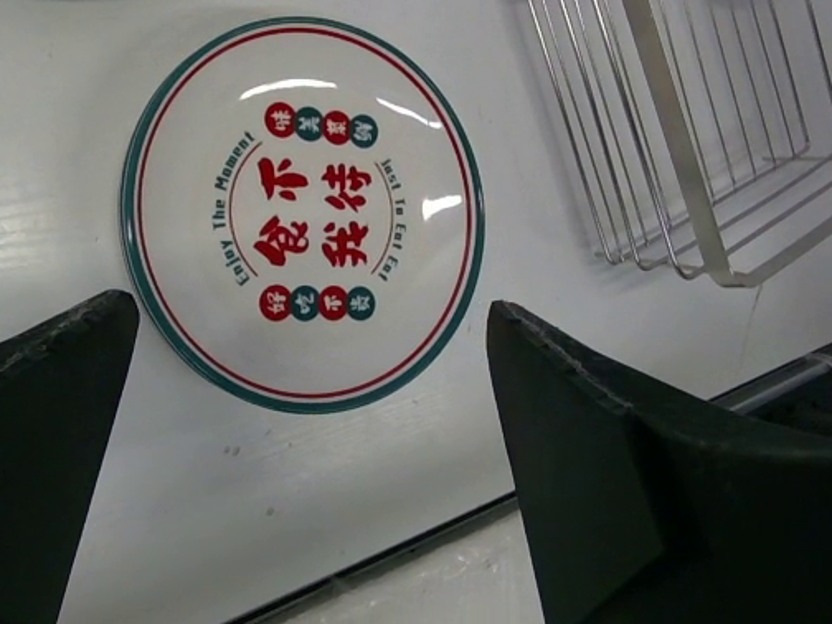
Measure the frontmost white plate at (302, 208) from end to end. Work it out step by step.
Physical size ≈ 19.8 cm
Opposite edges: (302, 18), (302, 411)
Size in pixels = 411 − 18 = 393 px
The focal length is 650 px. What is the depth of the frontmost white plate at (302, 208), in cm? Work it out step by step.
Distance from the camera = focal length × physical size / size in pixels = 650 × 19.8 / 393 = 32.7 cm
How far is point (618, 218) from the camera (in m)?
0.474
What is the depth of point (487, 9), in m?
0.429
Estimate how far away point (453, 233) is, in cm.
37.3
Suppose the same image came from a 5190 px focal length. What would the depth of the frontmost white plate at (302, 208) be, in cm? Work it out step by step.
Distance from the camera = focal length × physical size / size in pixels = 5190 × 19.8 / 393 = 261.5 cm
